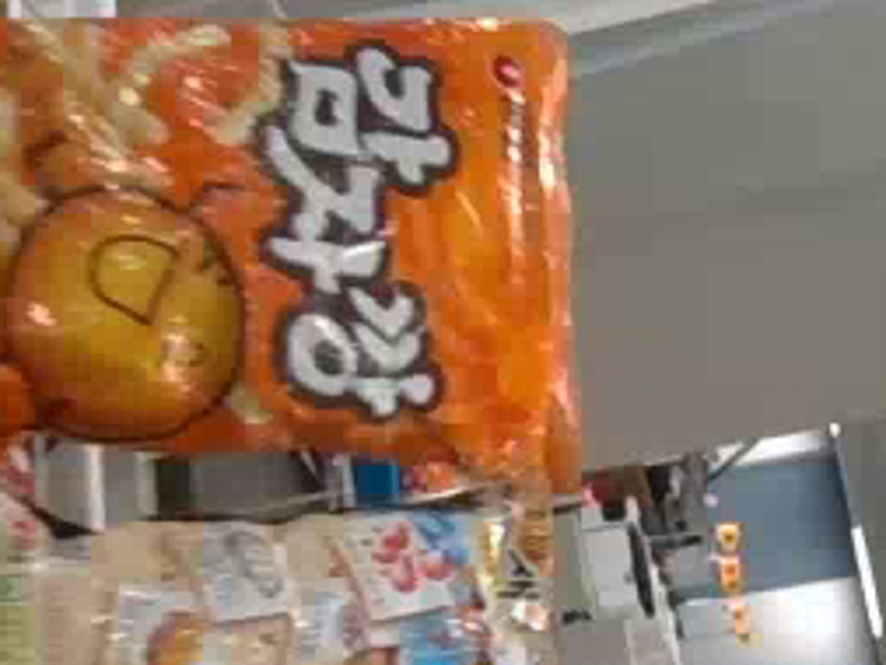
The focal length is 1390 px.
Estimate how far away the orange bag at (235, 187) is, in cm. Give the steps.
True span ≈ 13.6 cm
Endpoints: (226, 448), (242, 25)
Apparent span = √((242 - 226)² + (448 - 25)²) = 423 px
Depth = focal length × true span / apparent span = 1390 × 13.6 / 423 = 44.7 cm
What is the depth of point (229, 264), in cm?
42.1
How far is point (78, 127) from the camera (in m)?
0.410
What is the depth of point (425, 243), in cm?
44.5
